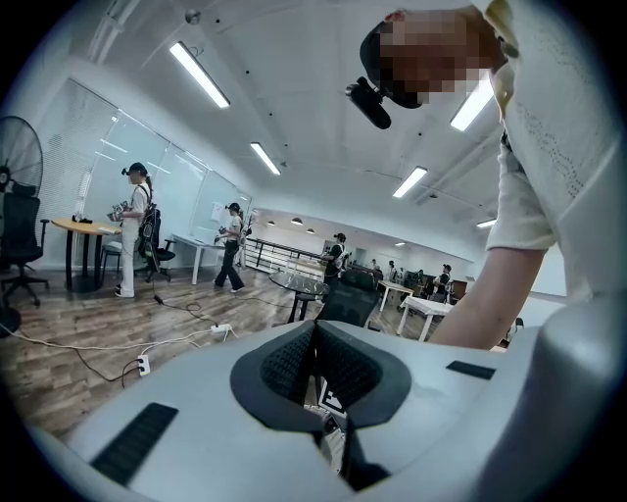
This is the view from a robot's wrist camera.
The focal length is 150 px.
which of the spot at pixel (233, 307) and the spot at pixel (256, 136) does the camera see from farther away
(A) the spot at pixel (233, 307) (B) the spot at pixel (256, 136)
B
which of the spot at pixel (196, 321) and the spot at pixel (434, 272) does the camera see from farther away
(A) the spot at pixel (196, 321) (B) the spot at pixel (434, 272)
B
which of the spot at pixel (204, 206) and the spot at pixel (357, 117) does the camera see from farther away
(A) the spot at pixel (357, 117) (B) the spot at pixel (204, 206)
B
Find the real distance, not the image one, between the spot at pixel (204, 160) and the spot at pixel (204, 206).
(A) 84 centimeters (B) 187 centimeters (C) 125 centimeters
C
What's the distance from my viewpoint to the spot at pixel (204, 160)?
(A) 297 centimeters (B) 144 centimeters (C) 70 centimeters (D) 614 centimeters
A
